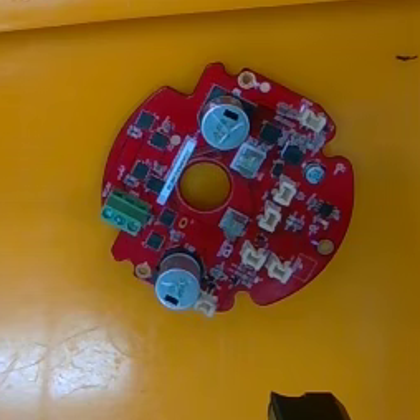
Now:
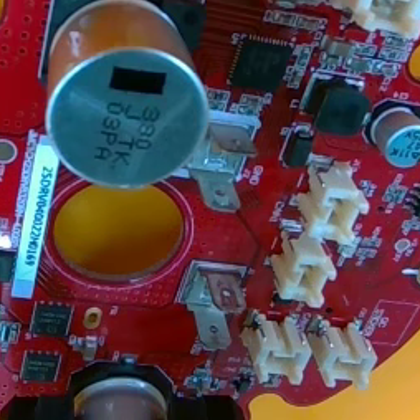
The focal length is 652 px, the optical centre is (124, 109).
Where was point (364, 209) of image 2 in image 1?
[296, 197]
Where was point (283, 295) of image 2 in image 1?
[262, 229]
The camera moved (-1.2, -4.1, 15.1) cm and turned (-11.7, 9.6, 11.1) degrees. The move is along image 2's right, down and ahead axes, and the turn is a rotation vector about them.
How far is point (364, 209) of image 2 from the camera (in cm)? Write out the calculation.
Same point in image 1: (296, 197)
Lens distortion: small
Corrected for the turn = (296, 197) rotated by (11.7, -9.6, -11.1) degrees = (184, 40)
Parallax in x = 184 − 364 = -180 px
Pixels from centre = 184 − 124 = 60 px
Depth = (focal length × move right − pixels from centre × move ahead) ÷ parallax = (652 × (-1.2) − 60 × 15.1) ÷ (-180) = (-782.4 − 906) ÷ (-180) = -1688.4 ÷ (-180) = 9.4 cm
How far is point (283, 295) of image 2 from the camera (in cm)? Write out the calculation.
Same point in image 1: (262, 229)
Lens distortion: small
Corrected for the turn = (262, 229) rotated by (11.7, -9.6, -11.1) degrees = (157, 77)
Parallax in y = 77 − 295 = -218 px
Pixels from centre = 77 − 109 = -32 px
Depth = (focal length × move down − pixels from centre × move ahead) ÷ parallax = (652 × (-4.1) − (-32) × 15.1) ÷ (-218) = (-2673.2 − (-483.2)) ÷ (-218) = -2190 ÷ (-218) = 10.0 cm
